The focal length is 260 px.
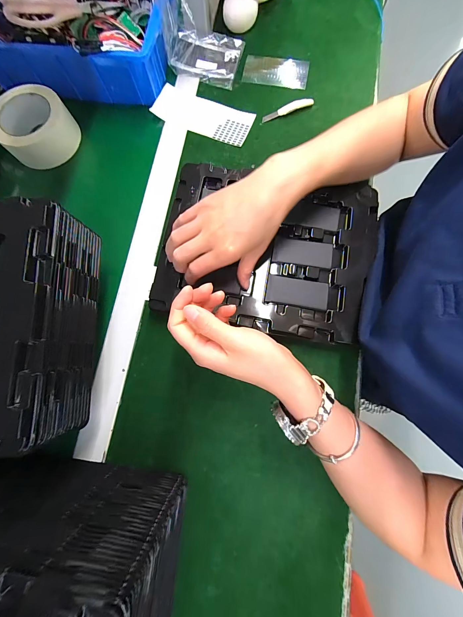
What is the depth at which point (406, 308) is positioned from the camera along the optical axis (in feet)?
0.828

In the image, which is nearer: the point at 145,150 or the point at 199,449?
the point at 199,449

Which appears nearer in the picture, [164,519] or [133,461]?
[164,519]

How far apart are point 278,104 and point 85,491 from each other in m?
0.580

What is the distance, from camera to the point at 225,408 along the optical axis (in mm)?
350

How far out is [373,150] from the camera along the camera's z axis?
1.025 feet

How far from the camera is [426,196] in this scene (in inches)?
10.14

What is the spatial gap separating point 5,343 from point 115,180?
0.342 metres

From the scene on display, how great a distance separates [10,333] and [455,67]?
1.628ft

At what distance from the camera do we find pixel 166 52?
38.4 cm

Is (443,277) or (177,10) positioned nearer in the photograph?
(443,277)

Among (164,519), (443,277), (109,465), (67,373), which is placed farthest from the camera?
(109,465)

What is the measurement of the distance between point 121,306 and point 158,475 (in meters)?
0.218

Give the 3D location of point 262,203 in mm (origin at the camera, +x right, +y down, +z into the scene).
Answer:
(32, -111, 266)

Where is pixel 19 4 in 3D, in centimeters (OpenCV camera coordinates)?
(-29.5, -42.4, 33.0)

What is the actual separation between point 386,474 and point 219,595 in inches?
9.05

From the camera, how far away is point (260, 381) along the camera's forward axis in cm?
24.6

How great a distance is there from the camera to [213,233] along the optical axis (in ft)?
0.906

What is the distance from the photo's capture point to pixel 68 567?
0.626 feet

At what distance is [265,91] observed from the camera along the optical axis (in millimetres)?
419

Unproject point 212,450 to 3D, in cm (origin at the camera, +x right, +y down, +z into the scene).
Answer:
(-2.4, 17.3, 33.8)

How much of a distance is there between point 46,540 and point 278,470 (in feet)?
0.757

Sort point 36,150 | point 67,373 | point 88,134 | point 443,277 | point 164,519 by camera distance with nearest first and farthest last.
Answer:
point 443,277
point 164,519
point 67,373
point 36,150
point 88,134
